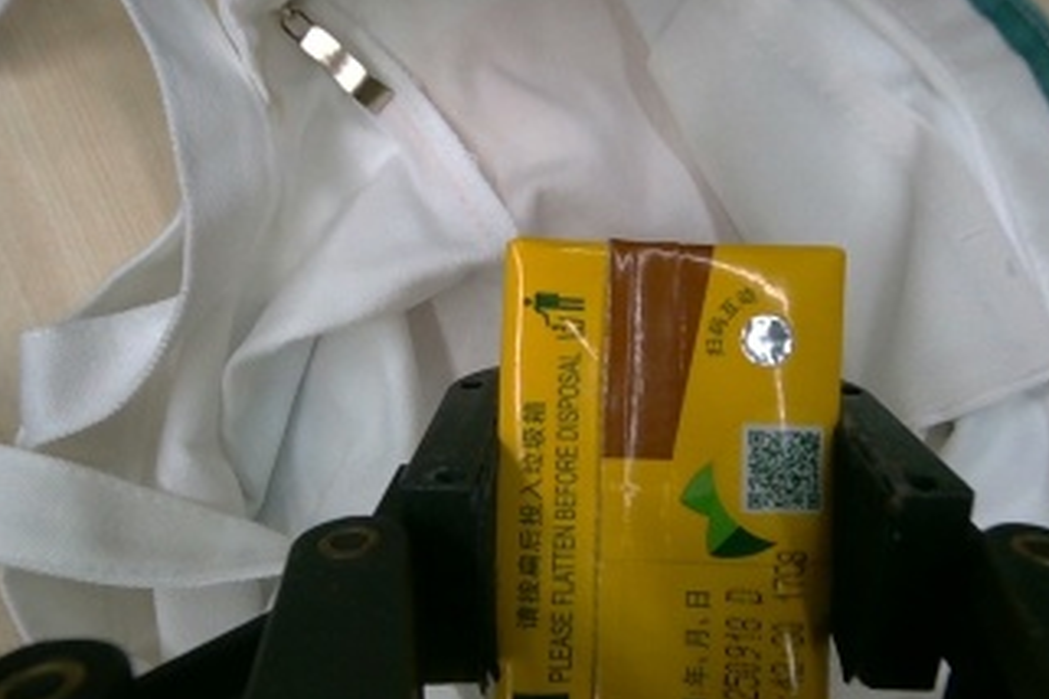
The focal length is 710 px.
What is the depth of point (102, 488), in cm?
15.7
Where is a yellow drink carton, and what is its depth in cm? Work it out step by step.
Position in the image: (671, 360)
Edge pixels: (497, 499), (827, 509)
Span in the image = √((827 - 497)² + (509 - 499)²) = 330 px
Actual span ≈ 3.2 cm
Depth = focal length × actual span / span in the image = 710 × 3.2 / 330 = 6.9 cm
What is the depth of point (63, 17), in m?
0.205
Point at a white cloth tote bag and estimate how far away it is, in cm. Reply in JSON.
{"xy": [733, 109], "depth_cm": 19.5}
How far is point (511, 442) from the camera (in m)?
0.069
